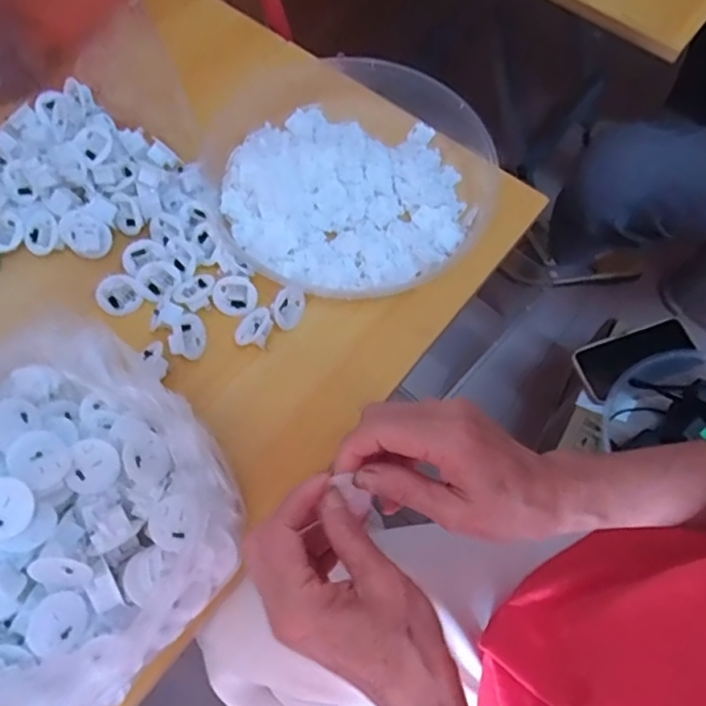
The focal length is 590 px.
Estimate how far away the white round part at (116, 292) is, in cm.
44.7
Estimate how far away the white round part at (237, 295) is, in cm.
45.0
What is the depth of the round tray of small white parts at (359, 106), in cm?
49.8
